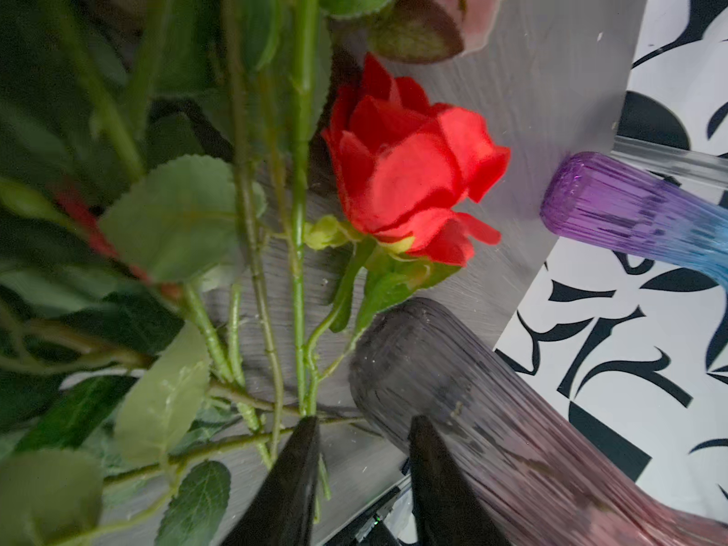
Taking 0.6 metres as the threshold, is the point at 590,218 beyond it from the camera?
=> no
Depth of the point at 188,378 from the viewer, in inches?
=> approx. 4.1 inches
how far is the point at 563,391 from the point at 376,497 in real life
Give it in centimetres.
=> approx. 42.4 centimetres
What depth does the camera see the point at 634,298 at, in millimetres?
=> approx. 598 millimetres
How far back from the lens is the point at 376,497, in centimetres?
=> approx. 49.7 centimetres
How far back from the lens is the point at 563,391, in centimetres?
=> approx. 63.2 centimetres
